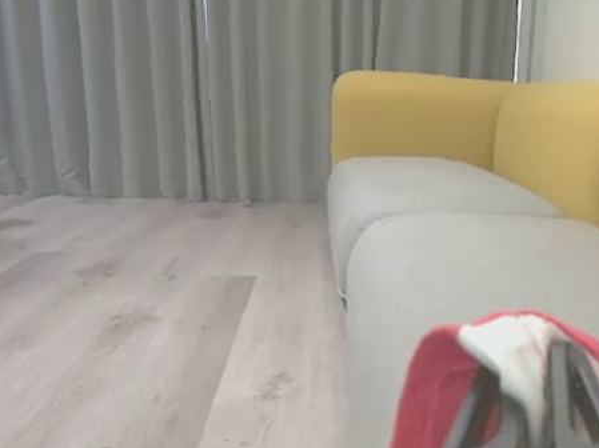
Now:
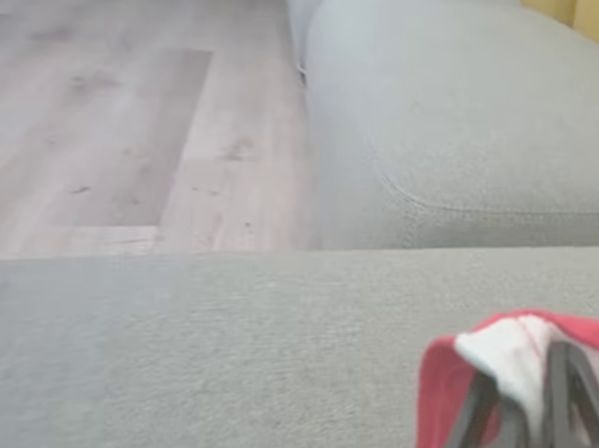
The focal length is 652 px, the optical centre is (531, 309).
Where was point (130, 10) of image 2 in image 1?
[177, 238]
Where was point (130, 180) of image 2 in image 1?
[155, 435]
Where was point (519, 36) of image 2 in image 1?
[574, 259]
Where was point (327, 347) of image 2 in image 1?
out of view
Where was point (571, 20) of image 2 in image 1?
out of view
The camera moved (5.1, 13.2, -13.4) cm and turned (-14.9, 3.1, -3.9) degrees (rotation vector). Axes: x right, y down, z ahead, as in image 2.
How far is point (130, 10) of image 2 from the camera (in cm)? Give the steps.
Match in image 1: (177, 238)
Lens distortion: too large to triangulate
Depth by eye ≈ 237.6 cm
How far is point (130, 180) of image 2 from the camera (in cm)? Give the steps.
Match in image 1: (155, 435)
Lens distortion: too large to triangulate
Depth by eye ≈ 125.7 cm
